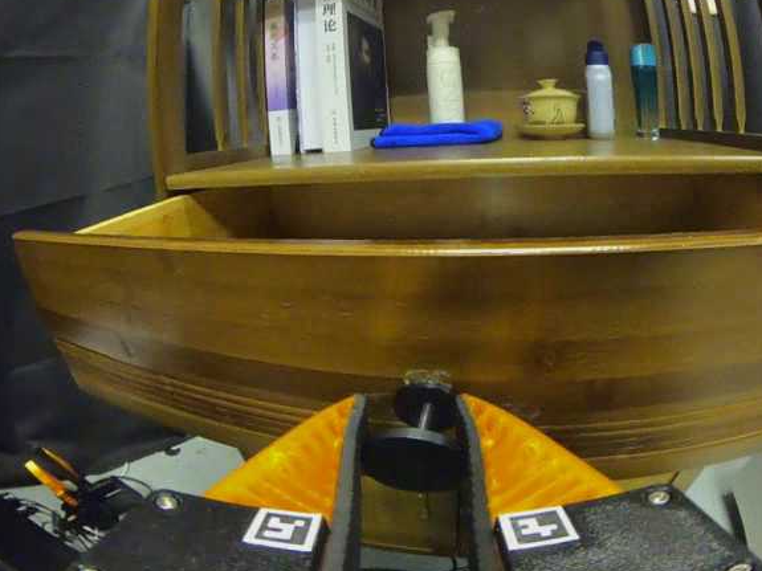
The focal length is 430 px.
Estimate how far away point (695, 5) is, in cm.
33.6
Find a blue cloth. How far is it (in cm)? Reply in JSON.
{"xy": [476, 133], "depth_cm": 48.1}
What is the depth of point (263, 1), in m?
0.48
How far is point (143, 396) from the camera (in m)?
0.20
